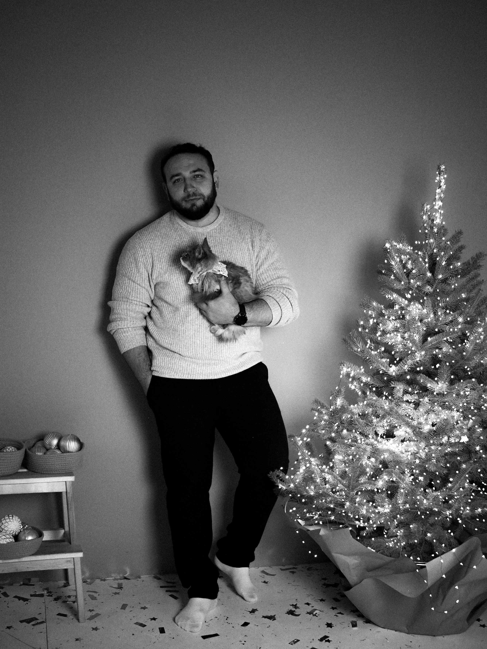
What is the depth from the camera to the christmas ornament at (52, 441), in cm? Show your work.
Edges: (43, 437), (61, 437)
Actual size across the view ~ 6.7 cm
Size in the image = 61 - 43 = 18 px
Focal length ~ 940 px
Distance from the camera = focal length * actual size / size in the image = 940 * 6.7 / 18 = 349.9 cm
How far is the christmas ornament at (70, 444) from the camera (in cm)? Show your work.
Edges: (58, 444), (81, 444)
Actual size across the view ~ 8.4 cm
Size in the image = 81 - 58 = 23 px
Distance from the camera = focal length * actual size / size in the image = 940 * 8.4 / 23 = 343.3 cm
